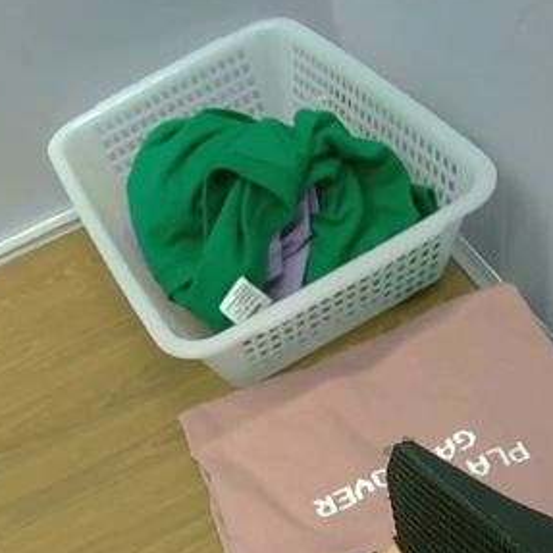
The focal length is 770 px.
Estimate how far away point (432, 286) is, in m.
0.603
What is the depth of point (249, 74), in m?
0.724
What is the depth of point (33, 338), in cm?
70.5
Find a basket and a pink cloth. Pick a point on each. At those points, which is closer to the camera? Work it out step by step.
Basket: pixel (270, 70), depth ≈ 72.8 cm
Pink cloth: pixel (471, 378), depth ≈ 52.3 cm
Compare the depths: 52.3 < 72.8
Answer: pink cloth
